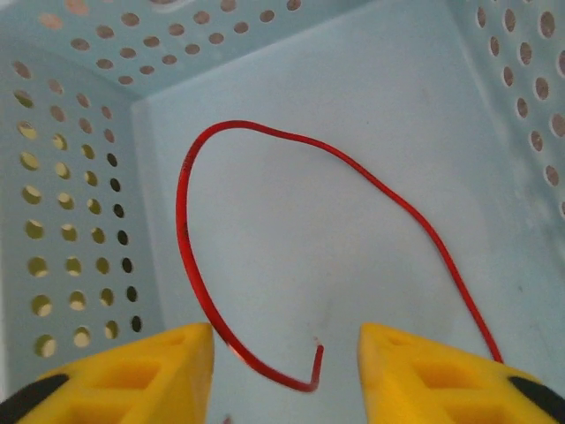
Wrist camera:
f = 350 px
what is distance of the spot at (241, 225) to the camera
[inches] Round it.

approx. 7 inches

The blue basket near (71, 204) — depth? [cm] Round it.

approx. 16 centimeters

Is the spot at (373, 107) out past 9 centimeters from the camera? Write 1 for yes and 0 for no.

1

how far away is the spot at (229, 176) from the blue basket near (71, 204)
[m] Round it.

approx. 0.08 meters

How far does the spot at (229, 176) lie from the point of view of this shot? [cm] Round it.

approx. 19 centimeters

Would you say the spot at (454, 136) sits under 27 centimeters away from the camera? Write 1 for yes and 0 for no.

1

